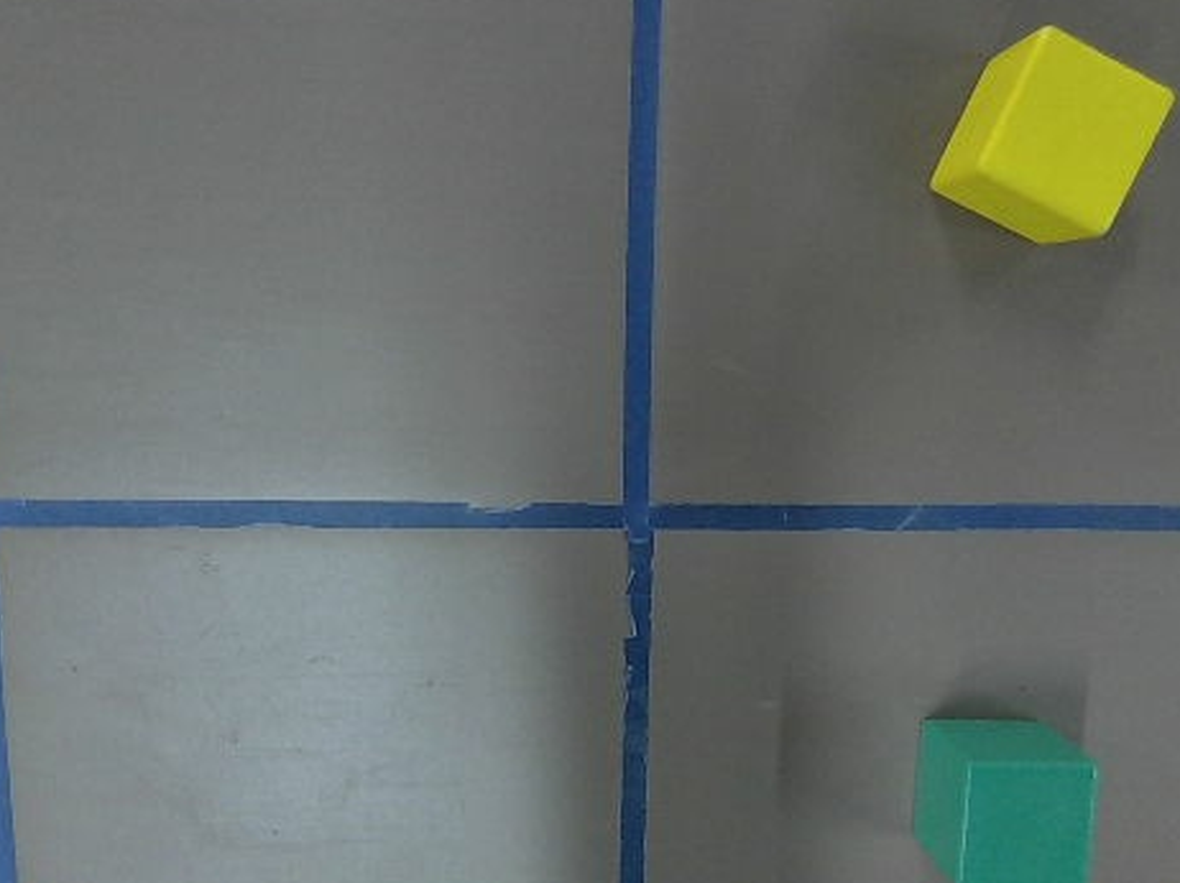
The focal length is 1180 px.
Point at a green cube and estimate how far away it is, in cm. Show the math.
Location: (1005, 807)
Edge pixels: (915, 802), (1094, 808)
Size in pixels = √((1094 - 915)² + (808 - 802)²) = 179 px
Physical size ≈ 6.6 cm
Distance from the camera = focal length · physical size / size in pixels = 1180 · 6.6 / 179 = 43.5 cm
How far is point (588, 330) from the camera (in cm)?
42.9
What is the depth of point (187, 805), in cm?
45.3
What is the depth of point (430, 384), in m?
0.429
